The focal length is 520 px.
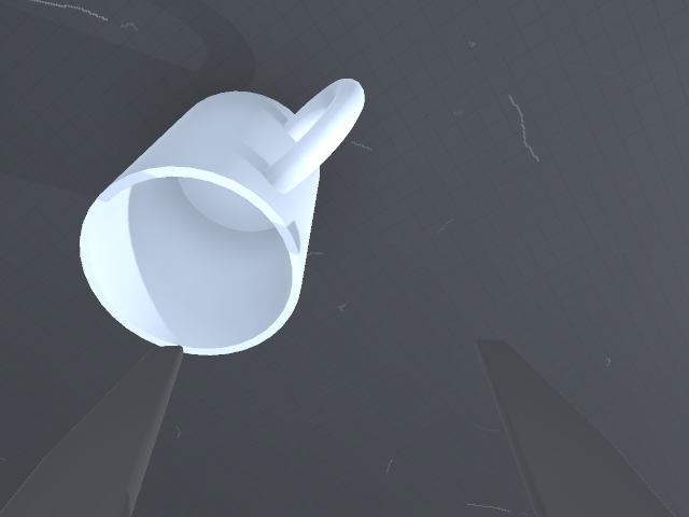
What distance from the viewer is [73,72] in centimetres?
22.4

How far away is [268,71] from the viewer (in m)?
0.222

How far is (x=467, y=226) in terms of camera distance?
25.8cm

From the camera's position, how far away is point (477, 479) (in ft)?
1.170

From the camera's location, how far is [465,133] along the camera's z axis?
23.4 centimetres

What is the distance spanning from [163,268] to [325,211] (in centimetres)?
8.4

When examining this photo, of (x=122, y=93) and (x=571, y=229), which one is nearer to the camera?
(x=122, y=93)

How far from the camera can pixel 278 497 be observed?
371 mm

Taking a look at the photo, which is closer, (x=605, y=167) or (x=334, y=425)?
(x=605, y=167)

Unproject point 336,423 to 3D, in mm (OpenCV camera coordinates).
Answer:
(-5, 106, 331)

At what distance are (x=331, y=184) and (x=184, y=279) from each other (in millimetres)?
82

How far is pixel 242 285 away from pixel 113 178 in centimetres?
9.1

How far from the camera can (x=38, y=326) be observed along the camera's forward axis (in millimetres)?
296

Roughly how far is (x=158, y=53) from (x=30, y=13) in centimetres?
5.2

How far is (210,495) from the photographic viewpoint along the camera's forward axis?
0.372m

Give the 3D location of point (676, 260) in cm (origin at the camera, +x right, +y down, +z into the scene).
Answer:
(17.0, 0.1, 26.5)
